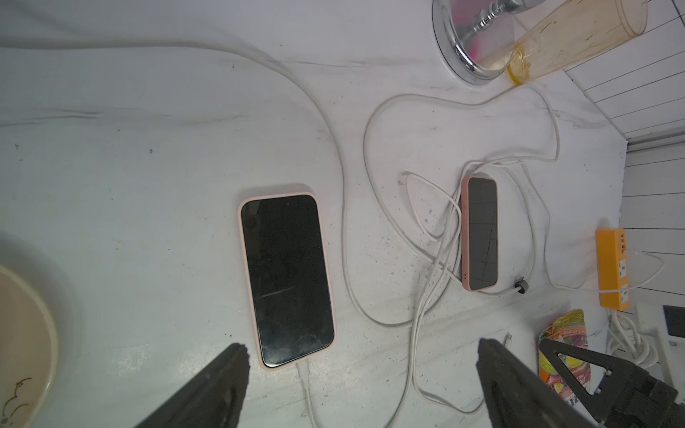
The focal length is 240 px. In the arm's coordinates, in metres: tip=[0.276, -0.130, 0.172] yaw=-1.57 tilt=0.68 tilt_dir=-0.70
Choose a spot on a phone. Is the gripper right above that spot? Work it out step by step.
Phone: at (284, 251)
Spot straight below the gripper: (278, 275)
Error right in the image ≈ 0.005 m
Error up in the image ≈ 0.021 m
Image right, in the arm's axes = (cos(yaw), sin(yaw)) = (cos(-1.57), sin(-1.57)) = (0.001, -1.000)
Image up, in the arm's axes = (-sin(yaw), cos(yaw)) = (1.000, 0.001)
Move = error right · image right + error up · image up = 0.005 · (0.001, -1.000) + 0.021 · (1.000, 0.001) = (0.021, -0.005) m
Target = tip + move = (0.276, -0.130) + (0.021, -0.005) = (0.297, -0.135) m
Distance to move = √(0.021² + (-0.005)²) = 0.022 m
Lined up (within 0.02 m)? 0.022 ≥ 0.02, so no
